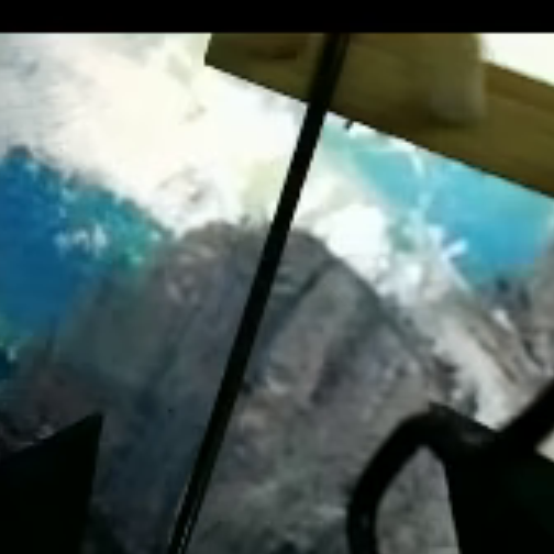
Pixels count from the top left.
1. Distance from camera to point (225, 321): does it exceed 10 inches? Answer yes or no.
No.
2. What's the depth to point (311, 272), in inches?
7.6 inches.
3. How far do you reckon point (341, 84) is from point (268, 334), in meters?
0.062 meters.
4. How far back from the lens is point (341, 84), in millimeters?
182 millimeters.
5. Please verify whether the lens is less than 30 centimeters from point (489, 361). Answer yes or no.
Yes.
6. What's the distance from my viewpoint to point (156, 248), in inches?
7.9 inches.
